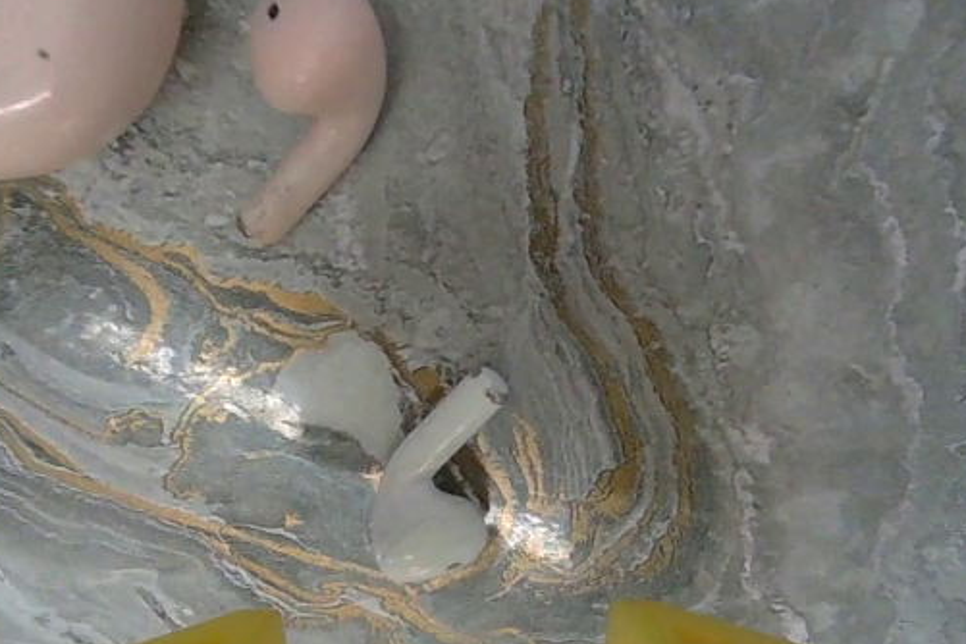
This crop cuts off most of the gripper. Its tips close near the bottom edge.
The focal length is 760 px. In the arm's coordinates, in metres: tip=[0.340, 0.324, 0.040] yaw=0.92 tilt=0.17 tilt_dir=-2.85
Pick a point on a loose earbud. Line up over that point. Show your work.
Loose earbud: pixel (429, 500)
Where the gripper would land: (461, 558)
Offset right in the picture ≈ -0.005 m
Offset up in the picture ≈ 0.008 m
Picture right, in the arm's axes = (cos(yaw), sin(yaw)) = (cos(0.92), sin(0.92)) = (0.606, 0.796)
Picture up, in the arm's axes = (-sin(yaw), cos(yaw)) = (-0.796, 0.606)
Move = offset right * picture right + offset up * picture up = -0.005 * (0.606, 0.796) + 0.008 * (-0.796, 0.606) = (-0.009, 0.001) m
New position = tip + move = (0.340, 0.324) + (-0.009, 0.001) = (0.331, 0.325) m
Length of the move = sqrt((-0.009)^2 + 0.001^2) = 0.009 m
Already lined up (within 0.02 m)? 0.009 < 0.02, so yes
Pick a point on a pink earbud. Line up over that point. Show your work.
Pink earbud: pixel (311, 85)
Where the gripper would land: (461, 558)
Offset right in the picture ≈ -0.015 m
Offset up in the picture ≈ 0.065 m
Picture right, in the arm's axes = (cos(yaw), sin(yaw)) = (cos(0.92), sin(0.92)) = (0.606, 0.796)
Picture up, in the arm's axes = (-sin(yaw), cos(yaw)) = (-0.796, 0.606)
Move = offset right * picture right + offset up * picture up = -0.015 * (0.606, 0.796) + 0.065 * (-0.796, 0.606) = (-0.061, 0.027) m
New position = tip + move = (0.340, 0.324) + (-0.061, 0.027) = (0.279, 0.351) m
Length of the move = sqrt((-0.061)^2 + 0.027^2) = 0.067 m
Already lined up (within 0.02 m)? 0.067 >= 0.02, so no
